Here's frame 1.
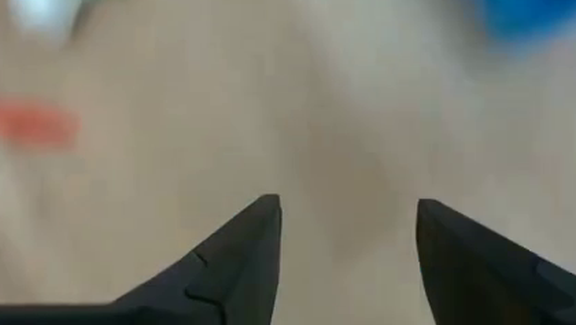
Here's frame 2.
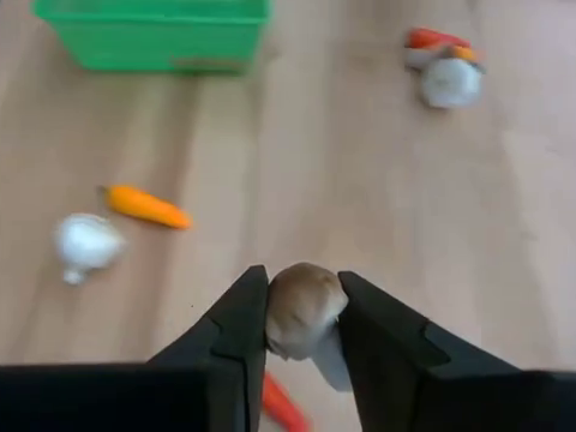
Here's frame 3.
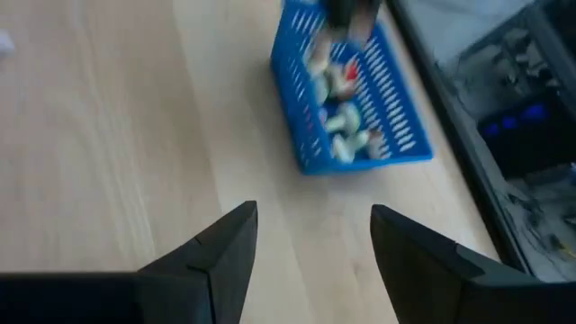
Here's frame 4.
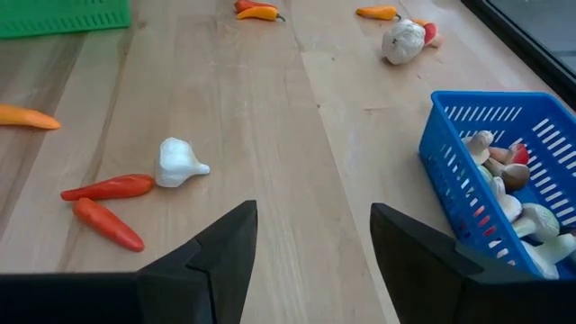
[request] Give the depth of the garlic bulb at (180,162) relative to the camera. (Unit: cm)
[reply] It's 20 centimetres away.
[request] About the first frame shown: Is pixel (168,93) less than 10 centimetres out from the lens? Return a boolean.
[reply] false
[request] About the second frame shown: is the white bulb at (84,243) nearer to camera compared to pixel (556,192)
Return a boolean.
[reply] true
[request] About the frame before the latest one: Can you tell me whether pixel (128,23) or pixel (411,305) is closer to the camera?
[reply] Pixel (411,305) is closest.
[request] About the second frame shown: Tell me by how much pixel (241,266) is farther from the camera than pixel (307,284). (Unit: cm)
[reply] Pixel (241,266) is 15 centimetres farther back.
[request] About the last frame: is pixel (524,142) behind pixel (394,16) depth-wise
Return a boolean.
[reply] false
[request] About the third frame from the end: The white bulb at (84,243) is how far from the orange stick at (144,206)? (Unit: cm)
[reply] Somewhere around 4 centimetres.
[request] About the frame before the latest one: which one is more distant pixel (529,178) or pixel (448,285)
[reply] Pixel (529,178) is the more distant one.
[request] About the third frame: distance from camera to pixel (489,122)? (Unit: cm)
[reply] About 211 centimetres from the camera.
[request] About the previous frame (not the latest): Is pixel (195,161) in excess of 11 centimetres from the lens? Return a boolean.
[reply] true
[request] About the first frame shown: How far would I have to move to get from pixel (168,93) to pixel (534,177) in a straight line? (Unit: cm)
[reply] 19 centimetres
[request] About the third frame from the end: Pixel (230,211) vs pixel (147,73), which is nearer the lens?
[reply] Closer: pixel (230,211)
